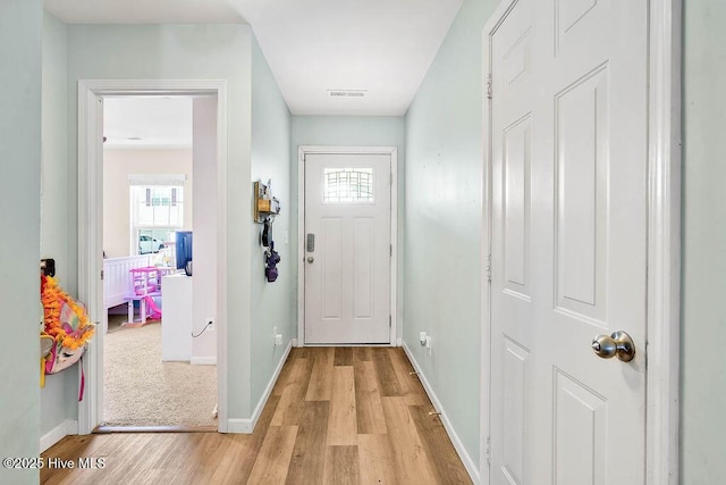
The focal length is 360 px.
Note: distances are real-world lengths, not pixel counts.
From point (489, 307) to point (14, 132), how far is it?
64.8 inches

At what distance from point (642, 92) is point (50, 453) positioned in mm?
2964

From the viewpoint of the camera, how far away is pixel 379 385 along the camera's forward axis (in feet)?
9.41

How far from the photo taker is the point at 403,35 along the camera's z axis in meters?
2.32

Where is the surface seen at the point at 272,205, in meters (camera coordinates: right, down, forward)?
(-0.63, -0.26, 2.52)

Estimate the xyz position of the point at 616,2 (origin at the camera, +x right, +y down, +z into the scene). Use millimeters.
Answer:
(580, -548, 829)

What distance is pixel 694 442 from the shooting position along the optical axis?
0.67 metres

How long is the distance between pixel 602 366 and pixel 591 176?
0.47 meters

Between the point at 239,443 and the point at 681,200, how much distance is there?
225 cm

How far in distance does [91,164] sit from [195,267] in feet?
3.95

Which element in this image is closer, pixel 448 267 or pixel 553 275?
pixel 553 275

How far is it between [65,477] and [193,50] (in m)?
2.37

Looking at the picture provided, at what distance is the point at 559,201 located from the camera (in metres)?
1.06

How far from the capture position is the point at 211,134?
10.3ft

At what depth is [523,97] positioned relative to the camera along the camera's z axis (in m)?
1.29

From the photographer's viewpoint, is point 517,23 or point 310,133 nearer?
point 517,23

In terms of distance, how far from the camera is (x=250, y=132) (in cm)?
217

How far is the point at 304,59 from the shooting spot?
104 inches

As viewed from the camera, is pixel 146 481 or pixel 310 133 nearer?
pixel 146 481

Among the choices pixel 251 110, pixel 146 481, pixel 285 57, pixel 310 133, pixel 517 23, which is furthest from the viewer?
pixel 310 133

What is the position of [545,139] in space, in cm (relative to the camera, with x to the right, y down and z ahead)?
(57, -32, 113)

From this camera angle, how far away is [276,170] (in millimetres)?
3051

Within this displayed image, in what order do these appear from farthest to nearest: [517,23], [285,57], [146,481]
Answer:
[285,57] → [146,481] → [517,23]
